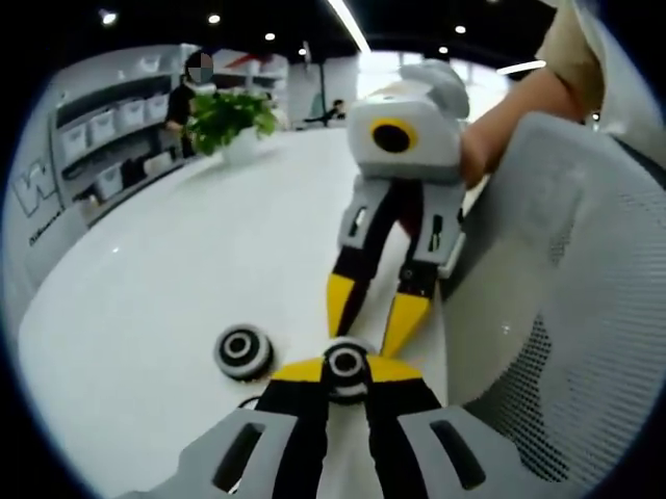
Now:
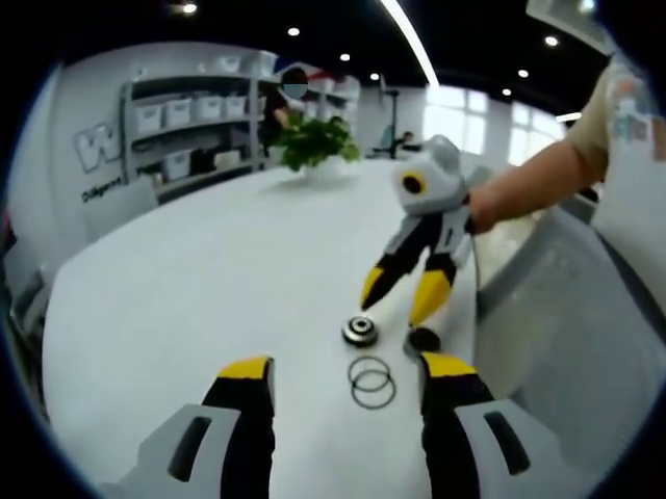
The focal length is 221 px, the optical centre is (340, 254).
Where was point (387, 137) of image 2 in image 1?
[318, 108]
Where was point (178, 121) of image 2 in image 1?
[103, 135]
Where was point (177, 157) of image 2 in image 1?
[108, 174]
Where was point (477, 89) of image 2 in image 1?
[411, 51]
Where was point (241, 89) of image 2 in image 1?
[164, 88]
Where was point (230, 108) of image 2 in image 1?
[153, 109]
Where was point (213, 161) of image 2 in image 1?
[144, 169]
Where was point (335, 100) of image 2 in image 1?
[262, 81]
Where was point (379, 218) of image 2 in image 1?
[297, 184]
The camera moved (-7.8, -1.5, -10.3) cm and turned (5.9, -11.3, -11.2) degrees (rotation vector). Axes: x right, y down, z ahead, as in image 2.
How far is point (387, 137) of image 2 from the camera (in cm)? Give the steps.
In image 1: (318, 108)
Lens distortion: too large to triangulate
Estimated depth ≈ 189.0 cm
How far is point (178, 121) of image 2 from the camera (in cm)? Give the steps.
In image 1: (103, 135)
Lens distortion: too large to triangulate
Estimated depth ≈ 131.6 cm
